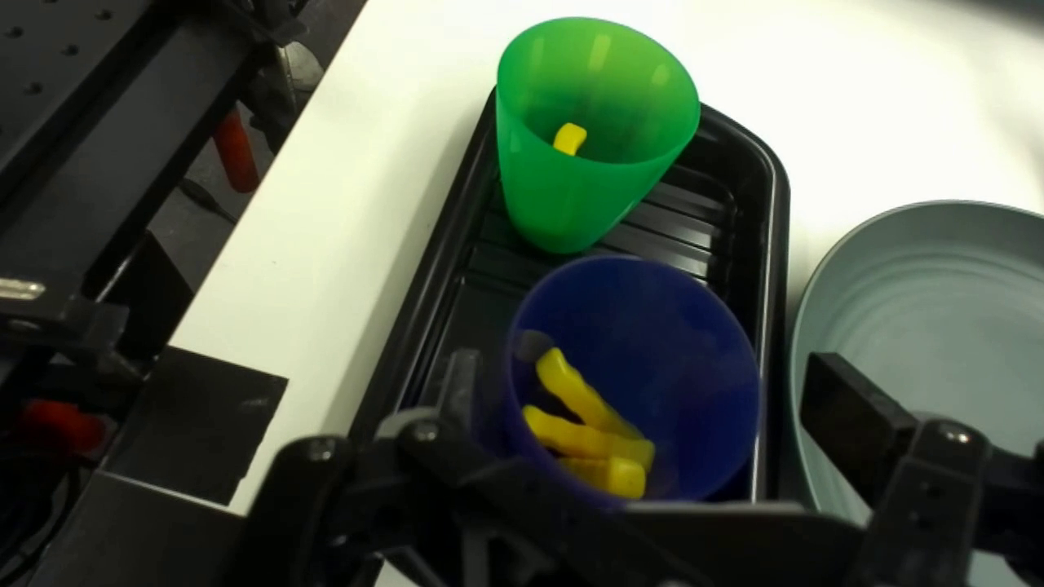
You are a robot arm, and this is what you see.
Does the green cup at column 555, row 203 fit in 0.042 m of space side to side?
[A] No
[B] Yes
A
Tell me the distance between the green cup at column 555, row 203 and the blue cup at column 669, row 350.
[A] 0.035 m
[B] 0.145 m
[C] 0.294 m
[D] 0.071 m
D
